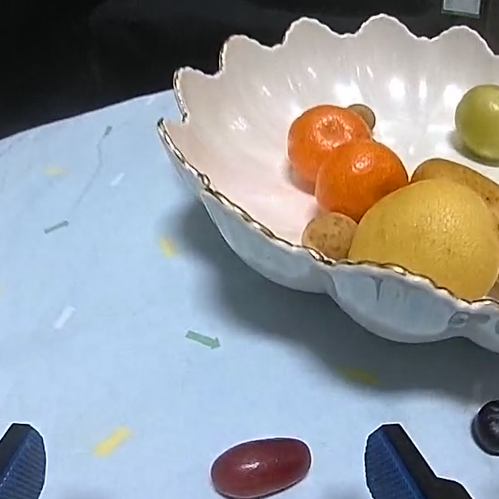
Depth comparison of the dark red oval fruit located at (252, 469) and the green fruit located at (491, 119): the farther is the green fruit.
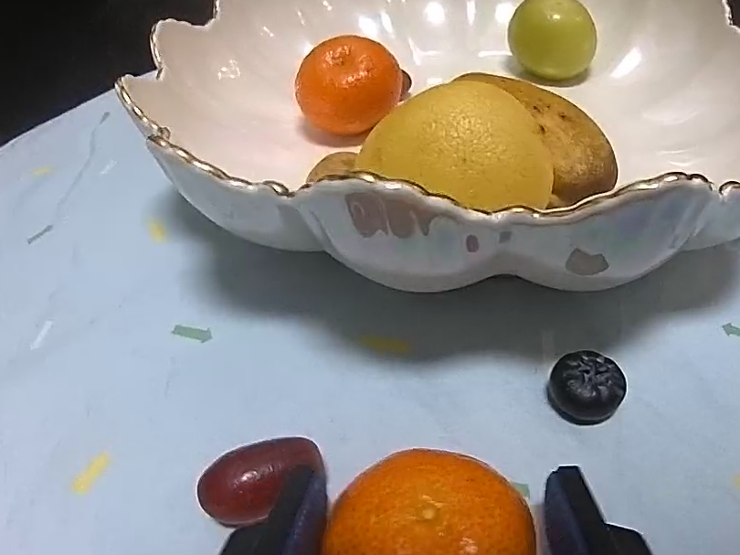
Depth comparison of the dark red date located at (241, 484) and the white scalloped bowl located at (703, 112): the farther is the white scalloped bowl.
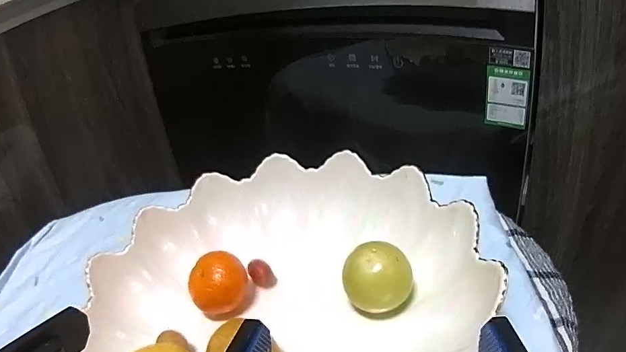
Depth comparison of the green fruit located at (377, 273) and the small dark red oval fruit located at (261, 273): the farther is the small dark red oval fruit.
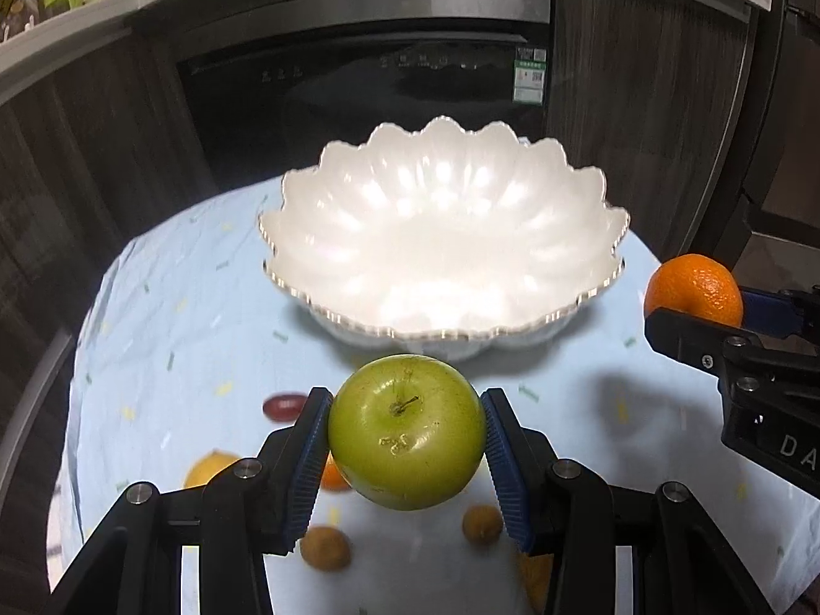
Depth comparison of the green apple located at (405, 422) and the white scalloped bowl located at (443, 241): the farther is the white scalloped bowl.
